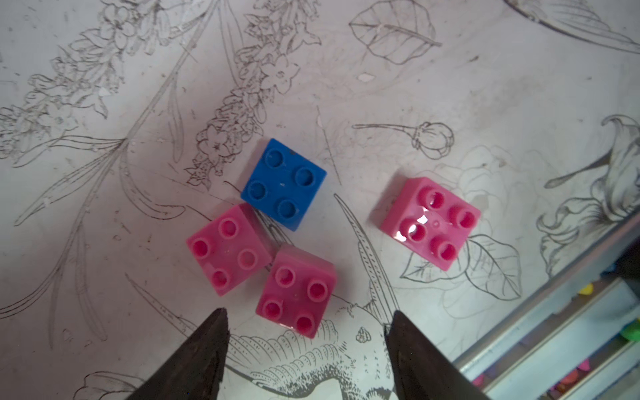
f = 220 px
If the glossy blue square slid into the pink brick at (x=430, y=221), which way would the pink brick at (x=430, y=221) get knocked from the camera's view, right or left?
=> Right.
When the glossy blue square and the pink brick at (x=430, y=221) are slid together sideways, which edge of the glossy blue square makes contact, right or left?
=> Right.
